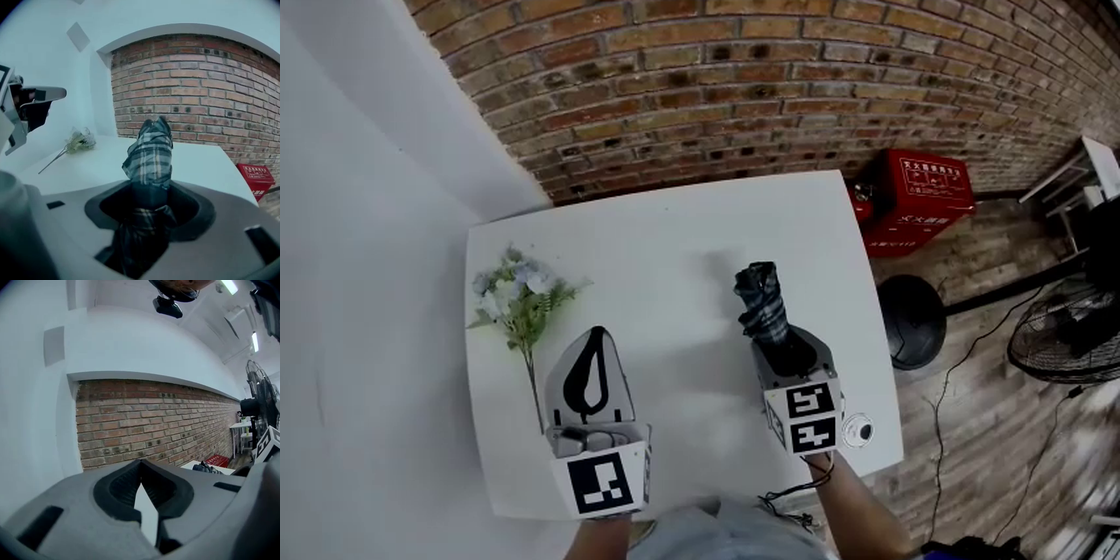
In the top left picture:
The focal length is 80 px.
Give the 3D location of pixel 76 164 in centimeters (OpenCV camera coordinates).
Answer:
(-24.3, 9.2, 27.0)

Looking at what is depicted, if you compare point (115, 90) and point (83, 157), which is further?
point (115, 90)

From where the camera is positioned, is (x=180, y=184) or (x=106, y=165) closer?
(x=180, y=184)

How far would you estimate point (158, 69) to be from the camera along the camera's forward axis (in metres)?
0.444

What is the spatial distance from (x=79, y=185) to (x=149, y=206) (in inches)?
8.26

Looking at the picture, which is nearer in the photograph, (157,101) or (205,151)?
(205,151)

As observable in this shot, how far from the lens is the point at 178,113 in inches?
19.52

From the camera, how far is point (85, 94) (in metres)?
0.509

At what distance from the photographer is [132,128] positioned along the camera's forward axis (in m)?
0.685

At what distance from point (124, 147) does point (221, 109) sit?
629 mm

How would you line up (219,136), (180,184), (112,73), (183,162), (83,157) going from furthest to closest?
(112,73) > (219,136) > (83,157) > (183,162) > (180,184)

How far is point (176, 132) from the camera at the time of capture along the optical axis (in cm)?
55.0

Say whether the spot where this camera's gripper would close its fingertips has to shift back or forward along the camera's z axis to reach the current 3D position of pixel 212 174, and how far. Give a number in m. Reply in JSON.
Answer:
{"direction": "forward", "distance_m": 0.060}

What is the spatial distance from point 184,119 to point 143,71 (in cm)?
44.6

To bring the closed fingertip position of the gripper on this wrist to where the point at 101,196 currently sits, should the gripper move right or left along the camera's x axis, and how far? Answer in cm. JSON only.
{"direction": "left", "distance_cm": 3.7}

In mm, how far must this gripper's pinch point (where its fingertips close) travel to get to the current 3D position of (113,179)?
131

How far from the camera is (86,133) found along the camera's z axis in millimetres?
342

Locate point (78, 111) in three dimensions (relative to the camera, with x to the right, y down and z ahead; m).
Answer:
(-0.495, -0.221, 0.567)

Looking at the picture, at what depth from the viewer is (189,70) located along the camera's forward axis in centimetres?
37.2

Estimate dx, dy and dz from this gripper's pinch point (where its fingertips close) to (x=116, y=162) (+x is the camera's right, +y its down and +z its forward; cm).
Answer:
(-8.3, 2.4, 16.3)

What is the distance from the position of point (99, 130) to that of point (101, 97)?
25.9 cm

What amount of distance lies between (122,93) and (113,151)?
0.503m

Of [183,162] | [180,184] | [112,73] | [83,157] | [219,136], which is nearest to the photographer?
[180,184]

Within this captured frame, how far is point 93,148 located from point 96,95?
1.339ft

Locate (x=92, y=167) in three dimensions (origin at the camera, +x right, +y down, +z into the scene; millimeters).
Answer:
(-161, 91, 251)

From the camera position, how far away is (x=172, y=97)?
479 mm

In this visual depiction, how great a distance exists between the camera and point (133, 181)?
91 mm
